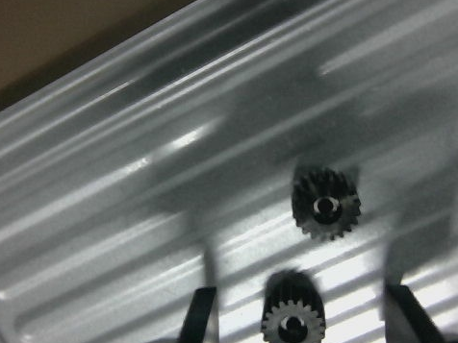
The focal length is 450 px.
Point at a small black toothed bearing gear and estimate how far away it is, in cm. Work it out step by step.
Position in the image: (324, 199)
Edge pixels: (326, 168), (326, 239)
Apparent span = 239 - 168 = 71 px
Physical span ≈ 2.2 cm
Distance = focal length × physical span / apparent span = 450 × 2.2 / 71 = 13.9 cm
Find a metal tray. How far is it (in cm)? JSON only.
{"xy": [394, 53], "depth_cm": 13.9}
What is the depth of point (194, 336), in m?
0.122
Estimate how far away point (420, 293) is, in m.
0.152
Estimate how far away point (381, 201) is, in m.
0.147
